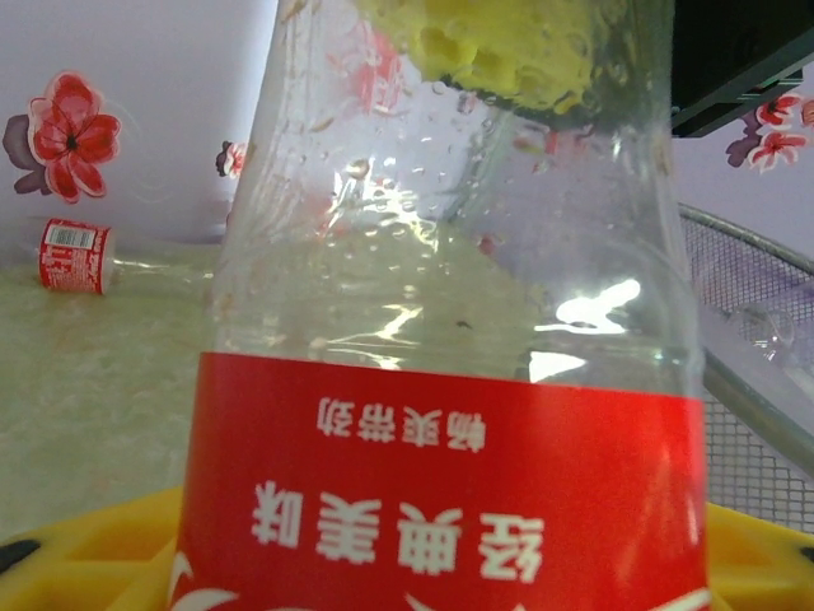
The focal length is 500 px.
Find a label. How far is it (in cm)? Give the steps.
Position in the image: (71, 248)
Edges: (69, 290), (76, 223)
Apparent size = sqrt((76 - 69)^2 + (290 - 223)^2) = 67 px
Real size: about 5.9 cm
Distance from the camera = focal length * real size / apparent size = 500 * 5.9 / 67 = 44.0 cm
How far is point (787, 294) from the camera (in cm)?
32.8
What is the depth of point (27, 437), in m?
0.341
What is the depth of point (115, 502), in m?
0.328
